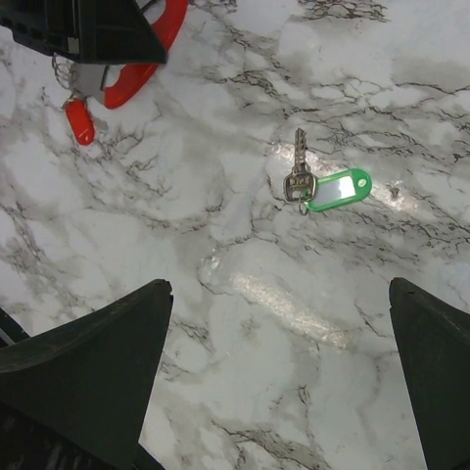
Is the target, the green tag at x=342, y=188, left or right of where the fingers are? -> right
Fingertips: closer than 8 centimeters to the silver key at x=299, y=168? -> no
Does the TCP fall short of the green tag at x=342, y=188 after 20 centimeters along its heading? -> no
